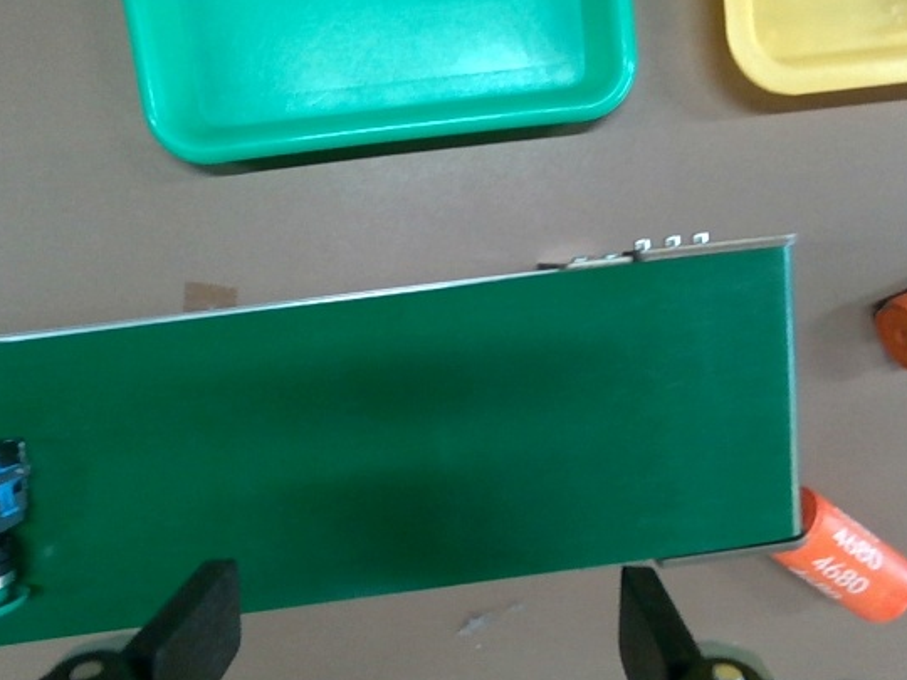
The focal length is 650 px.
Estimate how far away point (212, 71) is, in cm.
34.7
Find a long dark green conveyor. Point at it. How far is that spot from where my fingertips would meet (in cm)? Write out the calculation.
Where the fingertips would meet: pixel (435, 582), depth ≈ 16.4 cm
Long dark green conveyor: pixel (430, 435), depth ≈ 31.1 cm
Forward = object depth − fingertip depth = 31.1 − 16.4 = 14.7 cm
Right of the fingertips ≈ -1.2 cm
Down from the fingertips ≈ -1.7 cm
Straight-line distance = √(forward² + right² + down²) = √(14.7² + (-1.2)² + (-1.7)²) = 14.8 cm
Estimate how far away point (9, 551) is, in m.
0.305
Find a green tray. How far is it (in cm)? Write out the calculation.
Location: (277, 47)
Opposite edges: (133, 51), (634, 51)
Span in the image = 634 − 133 = 501 px
True span ≈ 25.3 cm
Depth = focal length × true span ÷ span in the image = 650 × 25.3 ÷ 501 = 32.8 cm
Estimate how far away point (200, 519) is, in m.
0.310
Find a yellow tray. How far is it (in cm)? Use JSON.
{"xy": [827, 14], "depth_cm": 35.8}
